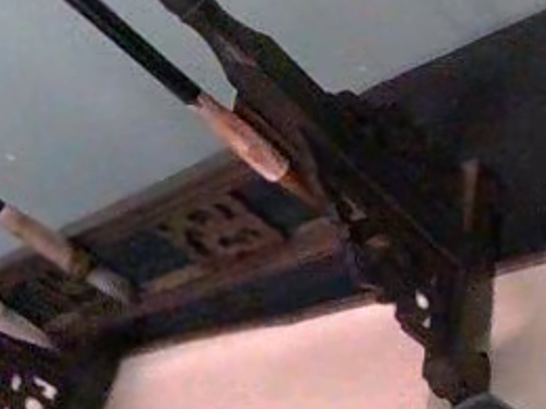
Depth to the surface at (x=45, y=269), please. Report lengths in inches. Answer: The camera is 15.2 in from the surface at (x=45, y=269).
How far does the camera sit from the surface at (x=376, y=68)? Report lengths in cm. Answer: Roughly 46.6 cm from the viewpoint.
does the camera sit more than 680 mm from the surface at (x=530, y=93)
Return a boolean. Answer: false
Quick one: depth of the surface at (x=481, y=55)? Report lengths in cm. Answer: Looks like 41.1 cm.
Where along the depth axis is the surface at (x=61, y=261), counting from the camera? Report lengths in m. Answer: 0.349 m.
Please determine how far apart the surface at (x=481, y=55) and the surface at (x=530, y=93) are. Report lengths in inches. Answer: About 2.1 in, straight-line.
